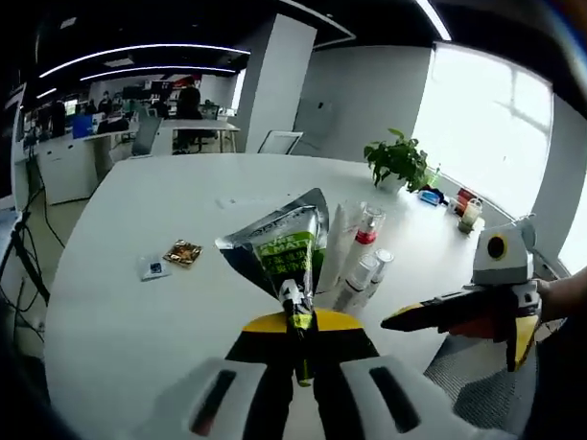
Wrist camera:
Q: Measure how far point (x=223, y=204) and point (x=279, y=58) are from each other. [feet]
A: 9.1
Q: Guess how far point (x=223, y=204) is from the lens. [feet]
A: 1.8
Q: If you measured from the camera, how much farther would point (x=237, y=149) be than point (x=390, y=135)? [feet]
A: 2.1
